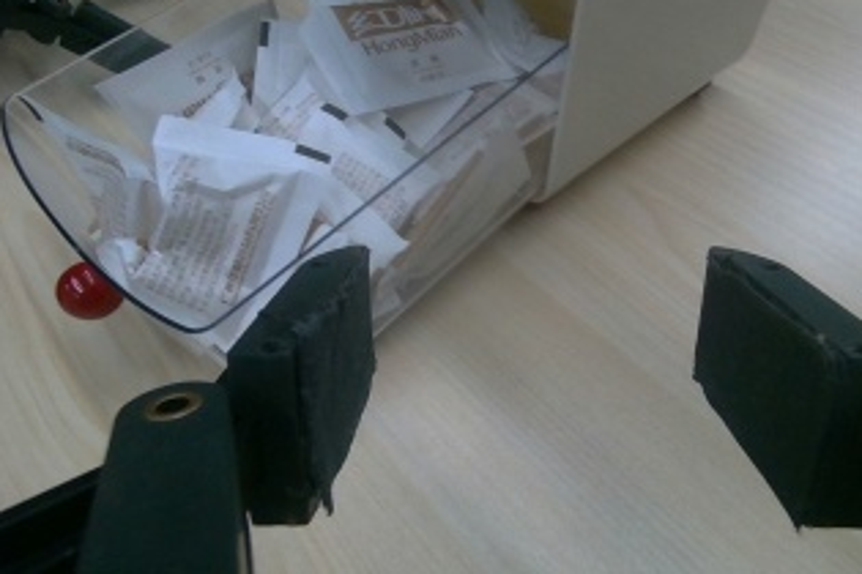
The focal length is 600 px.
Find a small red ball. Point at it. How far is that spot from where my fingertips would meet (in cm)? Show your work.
Where the fingertips would meet: pixel (527, 291), depth ~ 11.2 cm
Small red ball: pixel (88, 296), depth ~ 16.6 cm
Ahead = object depth - fingertip depth = 16.6 - 11.2 = 5.4 cm
Right of the fingertips ~ -11.9 cm
Down from the fingertips ~ 0.5 cm
Distance = sqrt(ahead**2 + right**2 + down**2) = sqrt(5.4**2 + (-11.9)**2 + 0.5**2) = 13.1 cm
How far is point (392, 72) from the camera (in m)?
0.20
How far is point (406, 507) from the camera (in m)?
0.17
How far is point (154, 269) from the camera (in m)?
0.15
